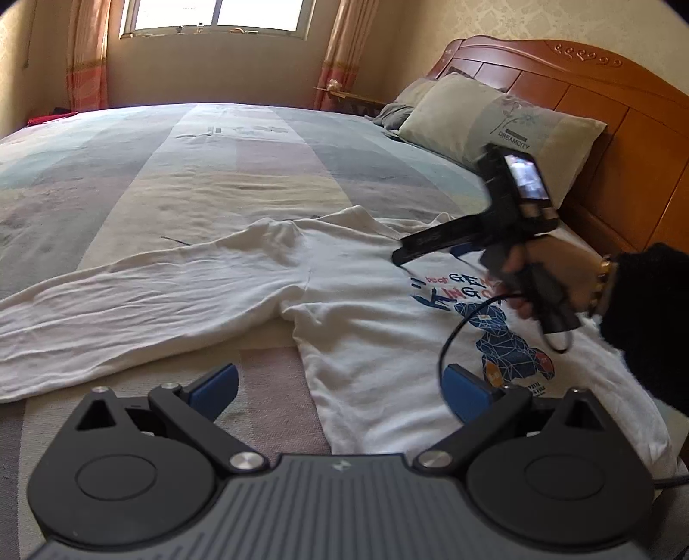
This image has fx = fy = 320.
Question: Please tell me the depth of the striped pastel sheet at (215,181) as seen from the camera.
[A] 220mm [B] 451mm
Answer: B

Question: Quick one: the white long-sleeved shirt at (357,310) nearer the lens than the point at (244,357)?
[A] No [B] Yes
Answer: A

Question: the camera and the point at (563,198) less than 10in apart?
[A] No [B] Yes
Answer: A

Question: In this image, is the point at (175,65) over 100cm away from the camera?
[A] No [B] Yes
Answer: B

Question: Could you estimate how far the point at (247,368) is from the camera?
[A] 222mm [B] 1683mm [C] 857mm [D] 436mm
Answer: A

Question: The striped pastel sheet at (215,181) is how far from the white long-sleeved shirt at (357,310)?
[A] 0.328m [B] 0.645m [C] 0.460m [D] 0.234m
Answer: A

